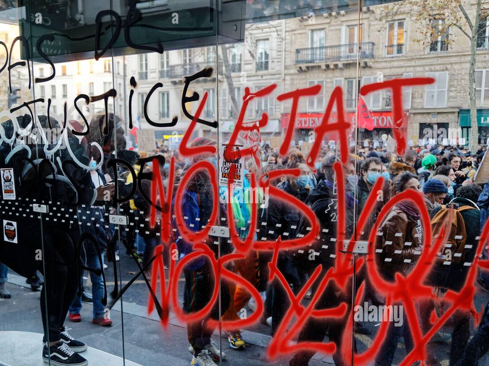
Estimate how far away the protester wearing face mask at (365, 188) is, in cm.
280.5
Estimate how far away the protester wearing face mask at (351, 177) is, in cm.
284.2
